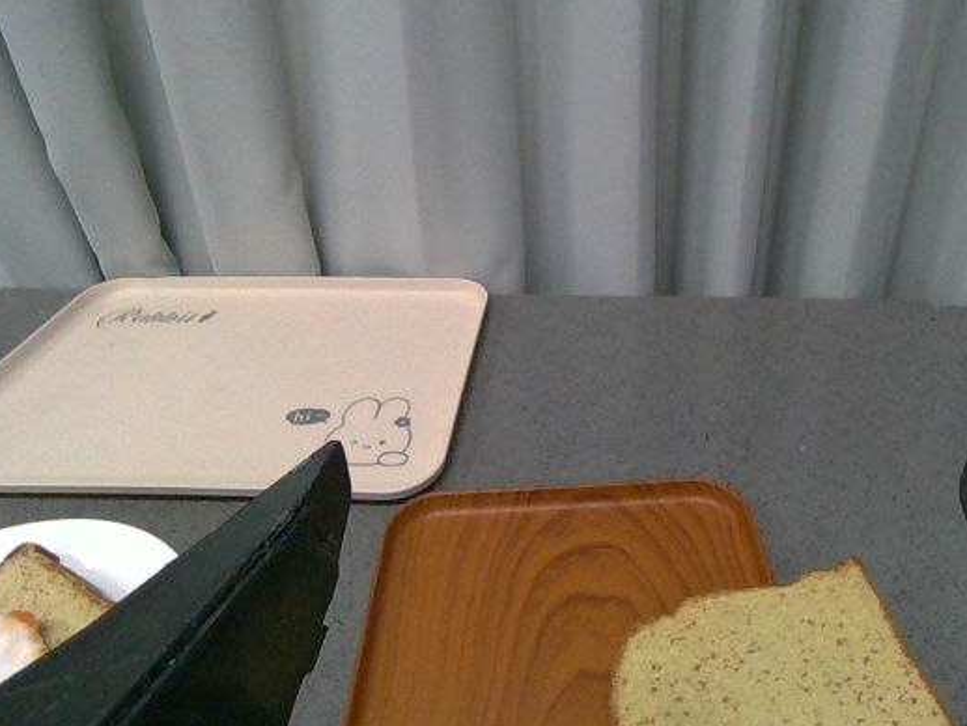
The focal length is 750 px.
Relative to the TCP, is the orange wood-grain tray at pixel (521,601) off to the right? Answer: nope
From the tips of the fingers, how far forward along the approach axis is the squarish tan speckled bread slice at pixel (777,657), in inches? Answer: 5.4 in
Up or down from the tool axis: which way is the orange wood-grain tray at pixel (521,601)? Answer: down
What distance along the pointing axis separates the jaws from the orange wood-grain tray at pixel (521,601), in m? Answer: 0.188 m
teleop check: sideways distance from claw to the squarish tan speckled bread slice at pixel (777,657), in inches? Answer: right by 3.3 in
